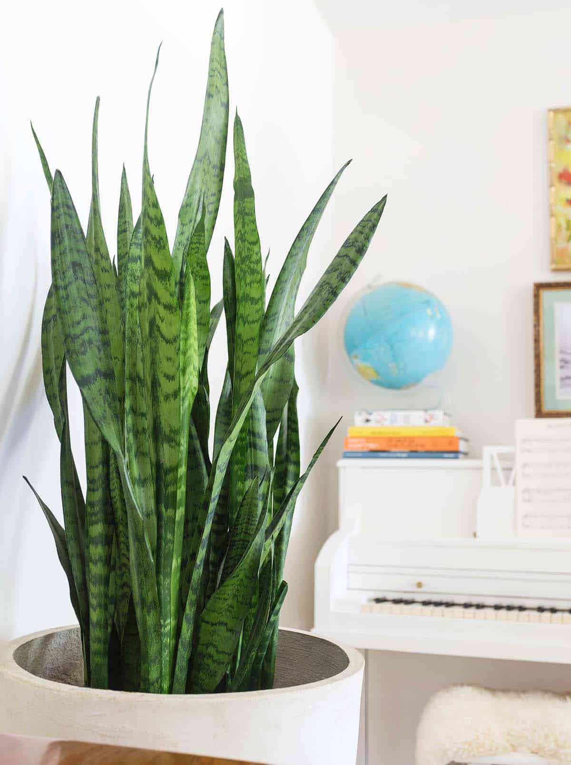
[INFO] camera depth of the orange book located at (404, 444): 10.0 feet
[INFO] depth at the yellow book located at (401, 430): 10.1 feet
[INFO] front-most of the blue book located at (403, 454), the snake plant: the snake plant
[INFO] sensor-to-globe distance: 10.0 feet
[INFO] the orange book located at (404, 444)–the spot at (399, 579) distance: 1.4 feet
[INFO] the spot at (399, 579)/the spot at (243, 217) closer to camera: the spot at (243, 217)
